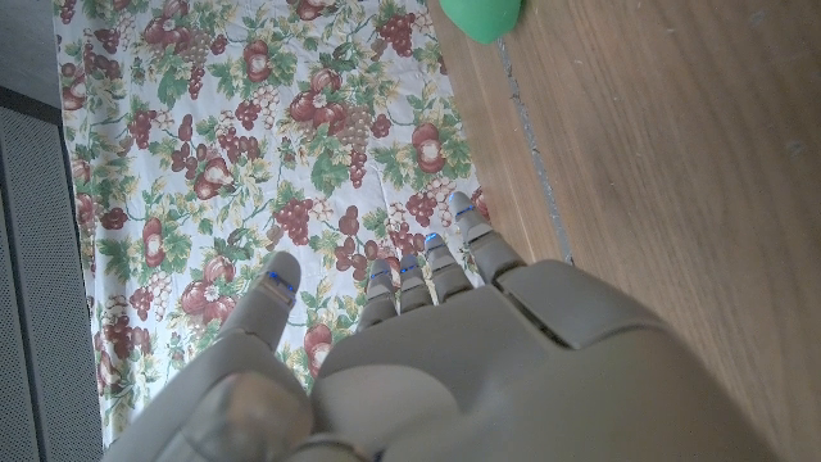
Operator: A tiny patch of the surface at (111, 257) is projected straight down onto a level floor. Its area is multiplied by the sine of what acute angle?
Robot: Roughly 27°
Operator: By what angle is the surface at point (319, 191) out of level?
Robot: Roughly 89°
